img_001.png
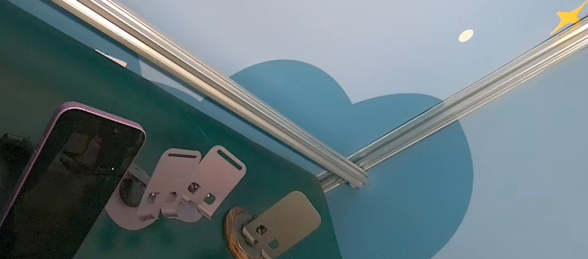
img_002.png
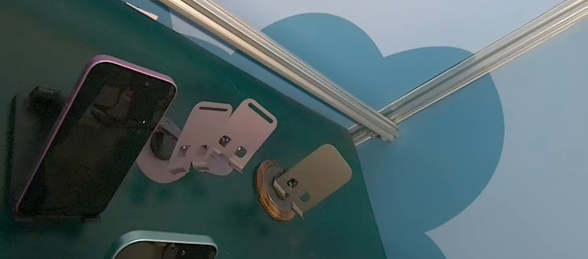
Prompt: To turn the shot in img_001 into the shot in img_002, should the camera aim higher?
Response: no

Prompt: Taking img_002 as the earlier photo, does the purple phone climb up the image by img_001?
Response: no

